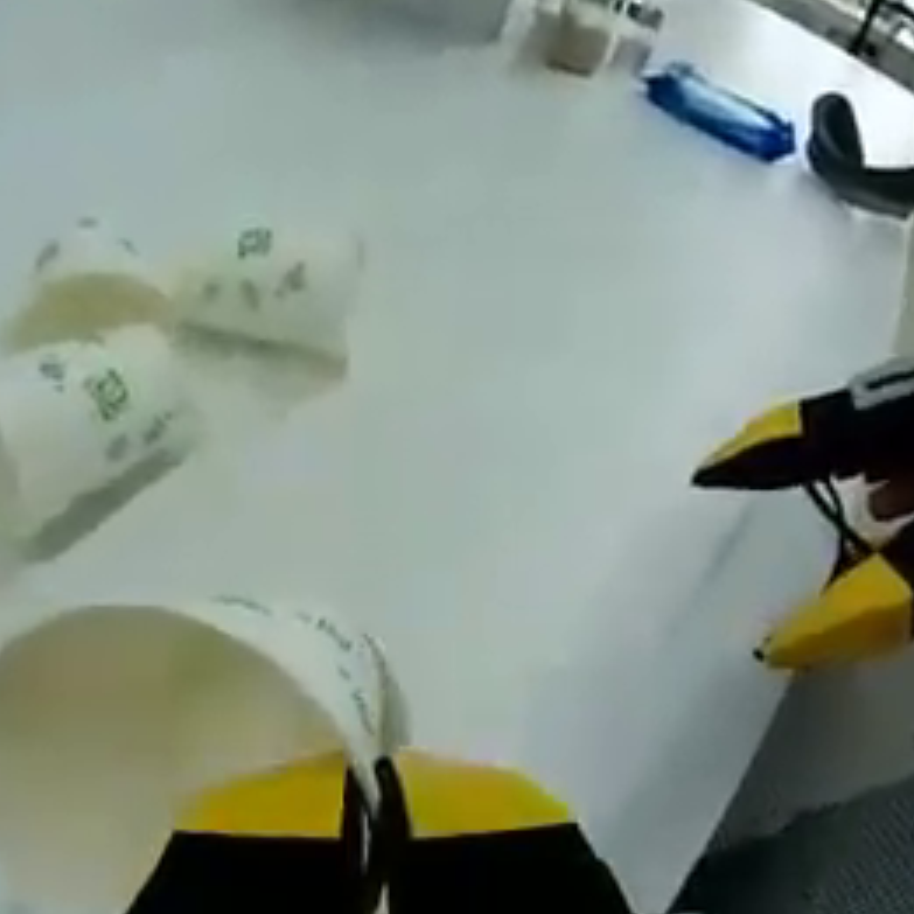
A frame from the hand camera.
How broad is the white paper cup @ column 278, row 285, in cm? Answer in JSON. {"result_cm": 5.6}
